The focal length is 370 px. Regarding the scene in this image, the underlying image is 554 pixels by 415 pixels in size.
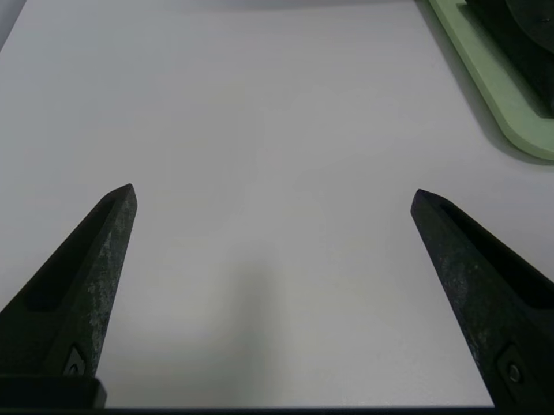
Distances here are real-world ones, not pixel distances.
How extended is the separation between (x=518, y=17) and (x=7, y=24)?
1.566 feet

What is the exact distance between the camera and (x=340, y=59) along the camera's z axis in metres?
0.33

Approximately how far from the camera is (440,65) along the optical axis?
0.33 m

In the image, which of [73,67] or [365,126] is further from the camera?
[73,67]

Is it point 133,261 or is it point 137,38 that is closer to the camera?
point 133,261

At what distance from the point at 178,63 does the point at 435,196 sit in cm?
27.9

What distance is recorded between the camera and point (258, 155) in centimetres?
27.1

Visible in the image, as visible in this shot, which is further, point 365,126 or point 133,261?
point 365,126

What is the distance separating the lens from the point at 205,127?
11.23 inches

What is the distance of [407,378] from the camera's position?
19.6 cm

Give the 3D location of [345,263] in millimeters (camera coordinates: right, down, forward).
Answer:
(41, 34, 228)

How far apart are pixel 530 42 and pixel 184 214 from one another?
305mm

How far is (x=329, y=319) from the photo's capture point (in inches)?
8.26

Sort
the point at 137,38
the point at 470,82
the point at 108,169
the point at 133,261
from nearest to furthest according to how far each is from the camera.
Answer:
the point at 133,261 < the point at 108,169 < the point at 470,82 < the point at 137,38

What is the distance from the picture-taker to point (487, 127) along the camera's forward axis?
0.29m

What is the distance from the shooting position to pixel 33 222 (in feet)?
0.77

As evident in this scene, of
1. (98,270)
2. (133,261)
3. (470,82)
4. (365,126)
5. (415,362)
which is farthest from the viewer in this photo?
(470,82)

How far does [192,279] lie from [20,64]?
274mm

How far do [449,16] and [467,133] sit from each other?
0.15m

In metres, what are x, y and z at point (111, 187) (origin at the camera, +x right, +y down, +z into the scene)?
(-0.116, -0.014, 0.251)

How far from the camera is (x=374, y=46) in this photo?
1.126 feet

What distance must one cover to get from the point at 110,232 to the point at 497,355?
0.10 metres

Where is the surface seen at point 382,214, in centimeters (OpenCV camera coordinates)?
(6.8, 0.5, 24.8)
